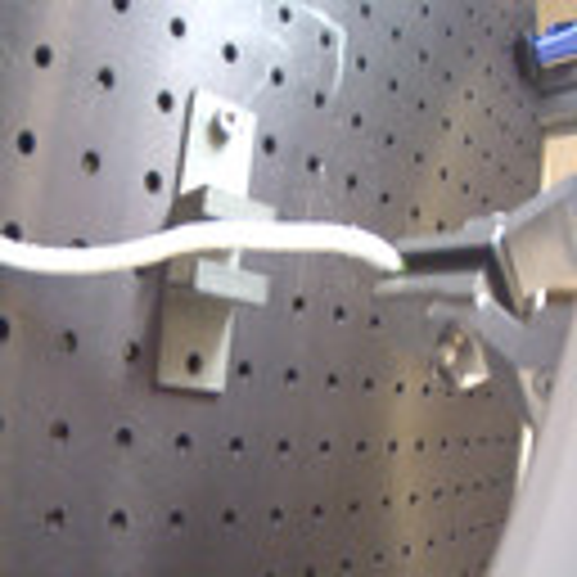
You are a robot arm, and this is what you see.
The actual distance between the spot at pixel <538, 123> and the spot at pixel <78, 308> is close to 15 in.
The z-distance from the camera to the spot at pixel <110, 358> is 7 in.
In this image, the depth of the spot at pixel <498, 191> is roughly 13 in.
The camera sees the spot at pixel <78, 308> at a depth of 6 in.
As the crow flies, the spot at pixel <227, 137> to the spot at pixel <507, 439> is 11 in.
